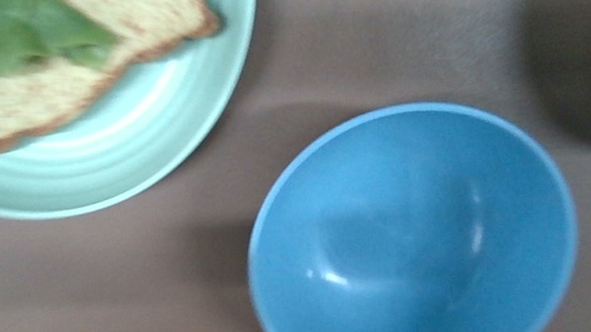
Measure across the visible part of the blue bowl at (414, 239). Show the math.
Actual size: about 13.6 cm
Opposite edges: (249, 251), (576, 251)
Apparent size = 576 - 249 = 327 px
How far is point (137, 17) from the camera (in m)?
0.204
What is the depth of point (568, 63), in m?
0.237
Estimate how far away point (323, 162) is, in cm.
22.5
